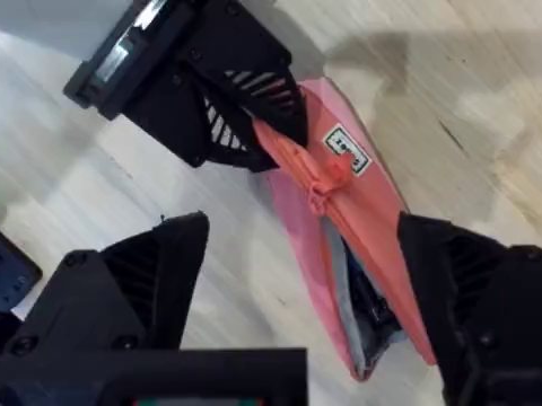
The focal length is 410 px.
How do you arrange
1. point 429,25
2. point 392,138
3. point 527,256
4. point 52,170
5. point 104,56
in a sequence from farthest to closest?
point 52,170, point 392,138, point 429,25, point 104,56, point 527,256

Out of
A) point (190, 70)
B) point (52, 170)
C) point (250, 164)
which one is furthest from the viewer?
point (52, 170)

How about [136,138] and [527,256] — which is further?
[136,138]

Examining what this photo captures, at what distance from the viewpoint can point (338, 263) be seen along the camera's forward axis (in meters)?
0.271

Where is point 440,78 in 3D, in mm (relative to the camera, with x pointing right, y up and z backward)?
(129, 95, -303)

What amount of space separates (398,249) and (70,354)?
21.8cm

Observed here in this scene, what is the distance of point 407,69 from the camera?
0.306 m

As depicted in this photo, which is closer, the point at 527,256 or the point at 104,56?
the point at 527,256

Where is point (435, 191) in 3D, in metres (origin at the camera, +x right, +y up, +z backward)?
(0.134, 0.010, -0.329)

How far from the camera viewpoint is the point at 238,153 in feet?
0.849

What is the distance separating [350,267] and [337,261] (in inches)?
0.53

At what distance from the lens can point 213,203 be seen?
1.232 ft

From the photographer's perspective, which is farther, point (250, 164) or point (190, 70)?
point (250, 164)

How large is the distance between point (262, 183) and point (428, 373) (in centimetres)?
23.8

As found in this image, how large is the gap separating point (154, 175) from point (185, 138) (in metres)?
0.149

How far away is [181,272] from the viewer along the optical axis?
0.499 feet

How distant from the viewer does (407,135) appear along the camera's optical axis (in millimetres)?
321

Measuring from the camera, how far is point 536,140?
301 mm

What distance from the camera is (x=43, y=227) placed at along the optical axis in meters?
0.424

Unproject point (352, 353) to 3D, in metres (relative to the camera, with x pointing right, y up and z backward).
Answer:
(0.058, -0.107, -0.291)

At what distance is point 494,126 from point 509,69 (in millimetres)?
43

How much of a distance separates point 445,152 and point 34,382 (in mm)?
303

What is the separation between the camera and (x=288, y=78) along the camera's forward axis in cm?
23.4
